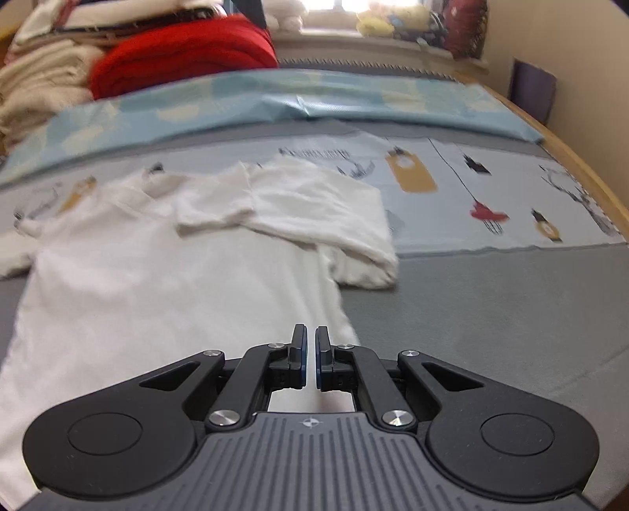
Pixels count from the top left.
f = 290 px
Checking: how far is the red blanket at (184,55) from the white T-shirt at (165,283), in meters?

0.669 m

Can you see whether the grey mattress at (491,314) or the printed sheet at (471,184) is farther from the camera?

the printed sheet

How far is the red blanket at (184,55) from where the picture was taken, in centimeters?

58.7 cm

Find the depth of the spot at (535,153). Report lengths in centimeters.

57.7 cm

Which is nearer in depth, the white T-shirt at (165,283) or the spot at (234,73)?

the white T-shirt at (165,283)

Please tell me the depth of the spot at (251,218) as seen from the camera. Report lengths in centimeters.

36.3 cm

